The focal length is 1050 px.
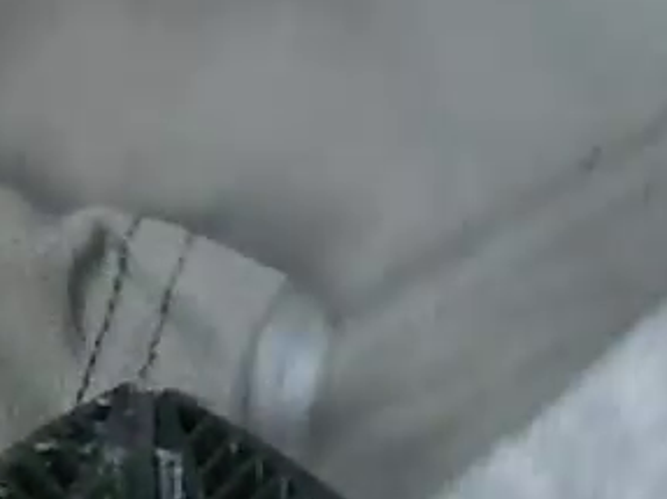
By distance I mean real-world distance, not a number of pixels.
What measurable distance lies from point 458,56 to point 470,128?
0.01 metres

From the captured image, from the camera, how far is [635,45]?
0.17 meters

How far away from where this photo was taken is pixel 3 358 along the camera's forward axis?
14.9cm

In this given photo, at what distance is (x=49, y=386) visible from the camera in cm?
15.1

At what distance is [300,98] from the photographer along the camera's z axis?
155 millimetres

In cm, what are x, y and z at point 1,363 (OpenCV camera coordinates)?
(-4.8, 1.7, 14.9)

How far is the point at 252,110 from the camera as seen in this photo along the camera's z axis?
0.15 metres

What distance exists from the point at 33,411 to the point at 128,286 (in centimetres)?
2.4

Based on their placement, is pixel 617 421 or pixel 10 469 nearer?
pixel 10 469

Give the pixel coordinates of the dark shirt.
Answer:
(189, 40)

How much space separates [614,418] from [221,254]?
75 mm

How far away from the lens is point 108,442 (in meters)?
0.12

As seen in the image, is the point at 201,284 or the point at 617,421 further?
the point at 617,421

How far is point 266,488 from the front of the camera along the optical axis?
0.11 m

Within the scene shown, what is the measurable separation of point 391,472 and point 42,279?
63mm

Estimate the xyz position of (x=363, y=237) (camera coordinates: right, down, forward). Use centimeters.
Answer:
(0.4, -0.2, 16.0)

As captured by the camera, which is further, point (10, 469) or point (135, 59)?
point (135, 59)

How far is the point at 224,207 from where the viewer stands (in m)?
0.15
